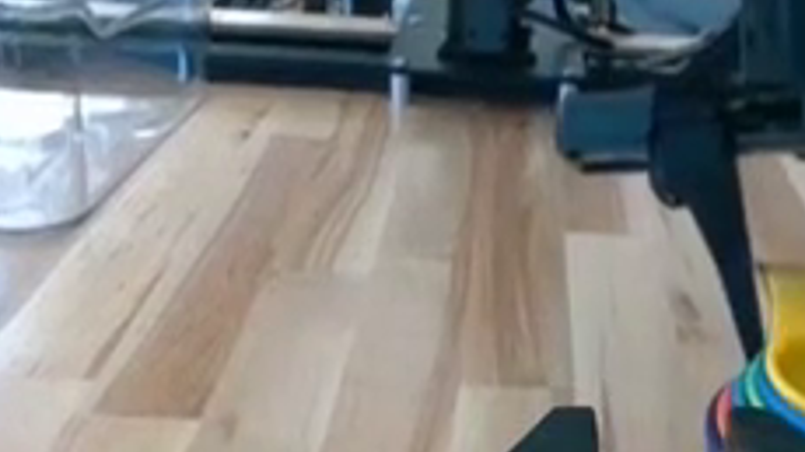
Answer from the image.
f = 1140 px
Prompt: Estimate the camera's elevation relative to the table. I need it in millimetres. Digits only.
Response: 235

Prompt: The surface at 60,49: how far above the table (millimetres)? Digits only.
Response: 83

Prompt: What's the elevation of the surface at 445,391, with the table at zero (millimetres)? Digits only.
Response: 0

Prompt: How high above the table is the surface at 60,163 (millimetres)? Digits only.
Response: 28

